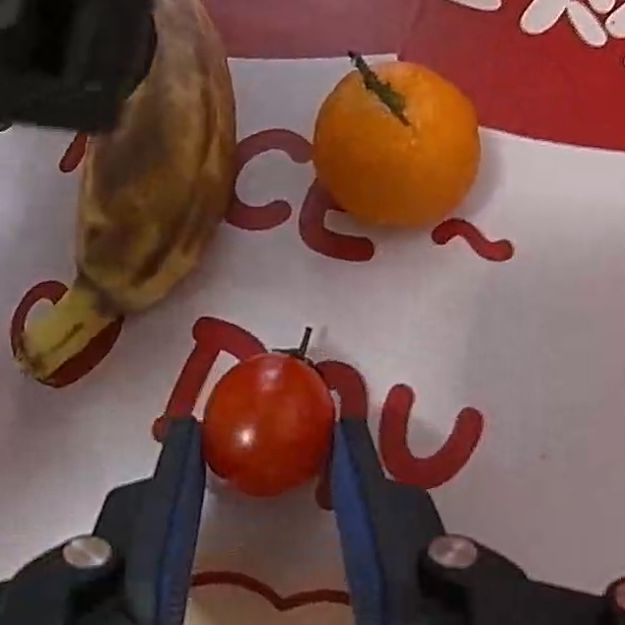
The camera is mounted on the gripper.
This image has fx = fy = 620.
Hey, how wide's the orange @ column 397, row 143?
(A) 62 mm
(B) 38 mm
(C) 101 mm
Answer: B
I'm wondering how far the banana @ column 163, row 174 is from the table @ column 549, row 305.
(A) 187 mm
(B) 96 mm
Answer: B
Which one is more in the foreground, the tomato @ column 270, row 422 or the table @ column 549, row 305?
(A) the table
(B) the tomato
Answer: B
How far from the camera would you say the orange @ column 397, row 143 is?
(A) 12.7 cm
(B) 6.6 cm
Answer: A
